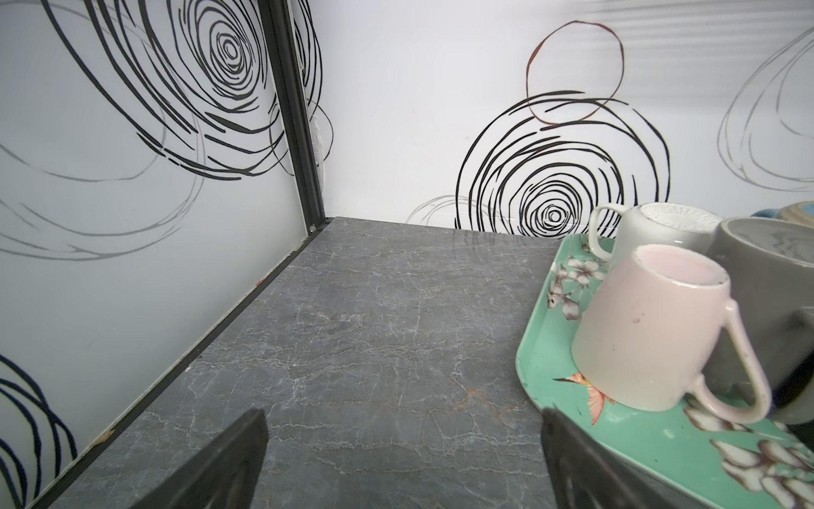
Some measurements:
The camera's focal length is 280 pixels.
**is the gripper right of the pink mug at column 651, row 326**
no

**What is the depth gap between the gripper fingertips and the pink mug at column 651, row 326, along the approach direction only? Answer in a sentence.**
The axial distance from the jaws to the pink mug at column 651, row 326 is 9.1cm.

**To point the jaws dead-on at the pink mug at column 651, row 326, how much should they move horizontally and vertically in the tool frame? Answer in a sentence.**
To center the pink mug at column 651, row 326 on the tool axis, the gripper moves 16.9cm right and 3.9cm down.

